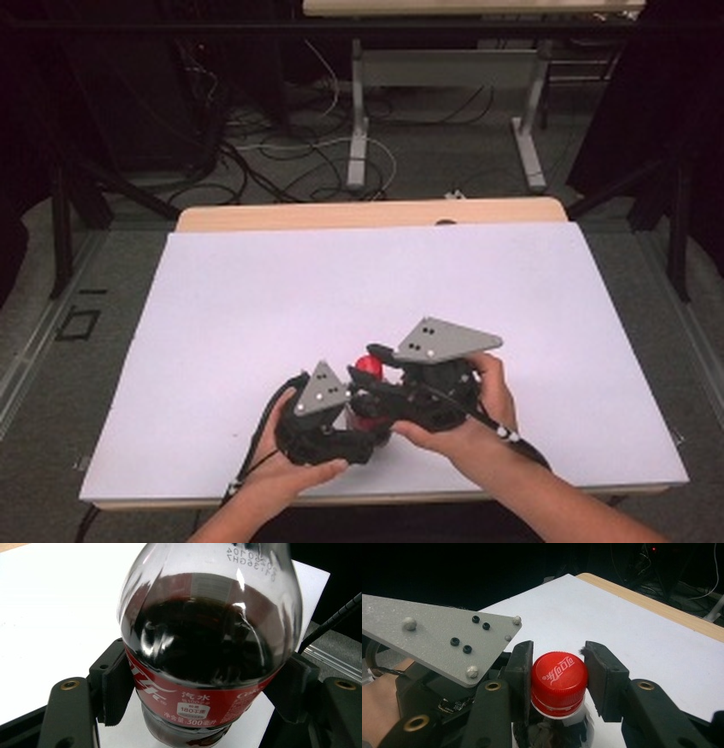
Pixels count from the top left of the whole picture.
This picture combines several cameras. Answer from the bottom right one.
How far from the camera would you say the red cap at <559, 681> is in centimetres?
approximately 8.8cm

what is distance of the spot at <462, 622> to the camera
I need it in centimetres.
approximately 10.0cm

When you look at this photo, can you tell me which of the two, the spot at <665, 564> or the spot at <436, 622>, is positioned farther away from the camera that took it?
the spot at <665, 564>

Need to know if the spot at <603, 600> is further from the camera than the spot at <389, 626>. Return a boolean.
true

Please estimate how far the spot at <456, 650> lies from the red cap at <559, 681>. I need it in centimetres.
approximately 5.3cm

